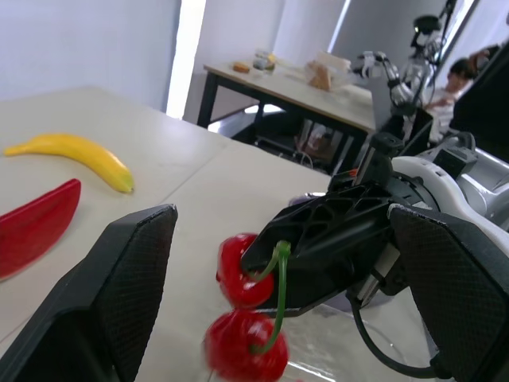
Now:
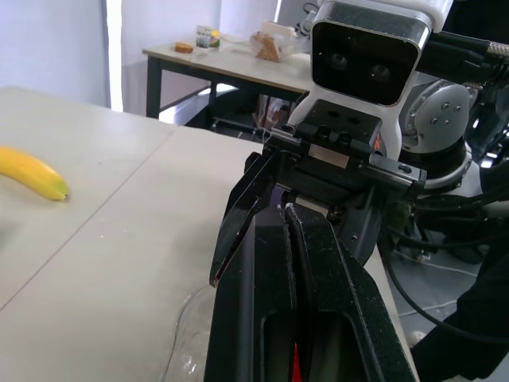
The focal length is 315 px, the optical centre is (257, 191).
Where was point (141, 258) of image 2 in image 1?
[192, 256]
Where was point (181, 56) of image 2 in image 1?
[238, 75]
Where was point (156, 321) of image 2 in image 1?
[202, 316]
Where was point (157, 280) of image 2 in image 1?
[205, 279]
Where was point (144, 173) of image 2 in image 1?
[199, 180]
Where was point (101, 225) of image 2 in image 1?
hidden
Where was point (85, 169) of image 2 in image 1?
[148, 168]
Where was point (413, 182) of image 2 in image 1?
moved
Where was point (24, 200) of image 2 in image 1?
[95, 187]
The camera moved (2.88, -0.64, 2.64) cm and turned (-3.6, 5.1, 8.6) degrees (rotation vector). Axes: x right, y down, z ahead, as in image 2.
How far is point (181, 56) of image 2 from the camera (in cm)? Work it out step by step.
Same point in image 1: (238, 75)
Lens distortion: small
Without the rotation = (238, 75) rotated by (3.6, -5.1, -8.6) degrees = (189, 57)
Disparity in x = 189 - 181 = 8 px, too small to triangulate
Depth ≈ 118.1 cm
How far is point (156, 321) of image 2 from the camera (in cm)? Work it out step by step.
Same point in image 1: (202, 316)
Lens distortion: small
Without the rotation = (202, 316) rotated by (3.6, -5.1, -8.6) degrees = (192, 304)
Disparity in x = 192 - 156 = 36 px
Pixels from centre = 192 - 257 = -65 px
Depth = (focal length * move right - pixels from centre * move ahead) / disparity = (315 * 2.88 - (-65) * 2.64) / 36 = (907.2 - (-171.6)) / 36 = 1078.8 / 36 = 30.0 cm
